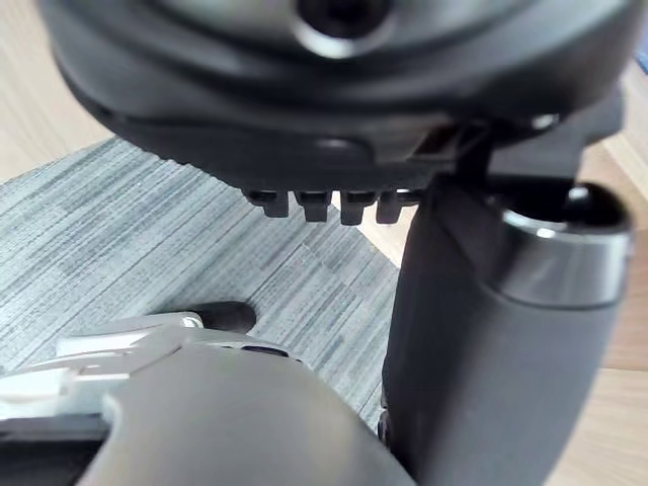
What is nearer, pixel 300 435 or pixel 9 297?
pixel 300 435

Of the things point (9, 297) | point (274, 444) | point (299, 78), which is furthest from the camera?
point (9, 297)

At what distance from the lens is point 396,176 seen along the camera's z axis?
0.221 ft

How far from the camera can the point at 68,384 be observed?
82mm

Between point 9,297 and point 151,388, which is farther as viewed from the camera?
point 9,297

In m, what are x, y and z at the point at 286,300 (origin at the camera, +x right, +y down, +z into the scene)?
(-0.101, 0.082, 0.593)

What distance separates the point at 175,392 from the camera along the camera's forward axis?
0.074 metres

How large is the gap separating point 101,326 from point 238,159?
0.571m

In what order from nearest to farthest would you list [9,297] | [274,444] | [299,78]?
[299,78], [274,444], [9,297]

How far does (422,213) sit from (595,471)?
2.001 ft

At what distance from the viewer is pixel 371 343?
0.635 meters

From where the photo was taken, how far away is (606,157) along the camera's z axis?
0.275m

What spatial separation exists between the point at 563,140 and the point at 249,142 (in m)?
0.052

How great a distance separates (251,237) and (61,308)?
1.040 ft

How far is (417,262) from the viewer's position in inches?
2.37

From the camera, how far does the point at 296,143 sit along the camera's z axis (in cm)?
5.5

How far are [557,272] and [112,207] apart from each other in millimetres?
643

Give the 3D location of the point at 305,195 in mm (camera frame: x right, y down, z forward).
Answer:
(-12, -23, 110)

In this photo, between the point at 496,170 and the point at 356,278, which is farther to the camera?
the point at 356,278

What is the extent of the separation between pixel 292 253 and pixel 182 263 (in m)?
0.199

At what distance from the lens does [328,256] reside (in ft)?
2.089

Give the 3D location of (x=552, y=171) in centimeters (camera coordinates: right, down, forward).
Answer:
(3.4, -1.4, 4.8)

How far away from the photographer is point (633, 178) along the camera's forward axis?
0.275 metres
